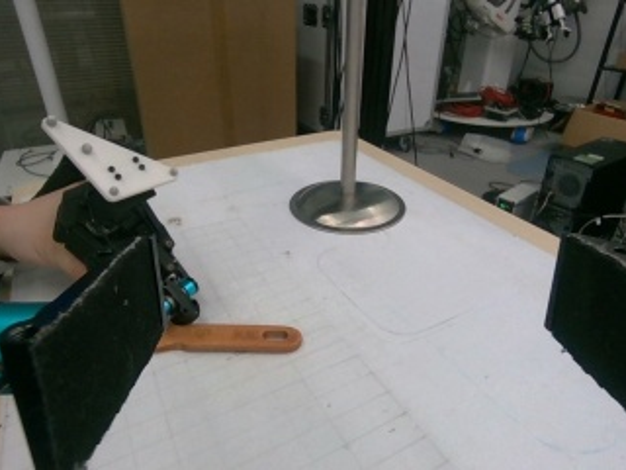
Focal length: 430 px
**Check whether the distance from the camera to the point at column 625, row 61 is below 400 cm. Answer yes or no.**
yes

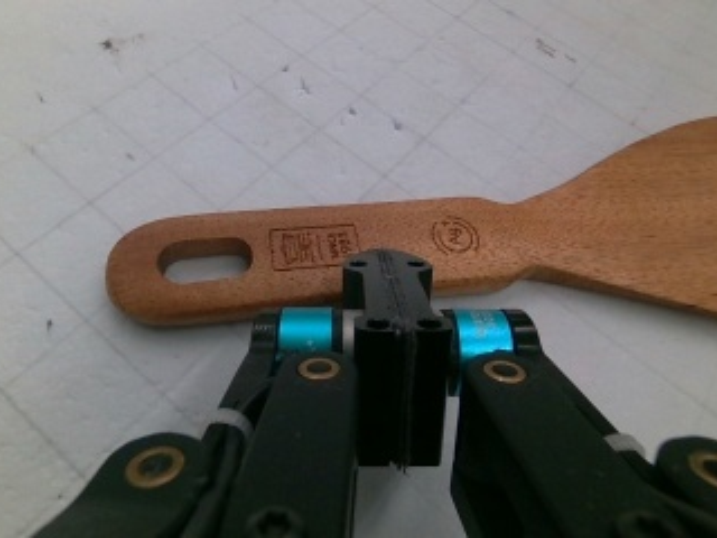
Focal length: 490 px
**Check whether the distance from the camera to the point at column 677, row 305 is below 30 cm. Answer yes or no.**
yes

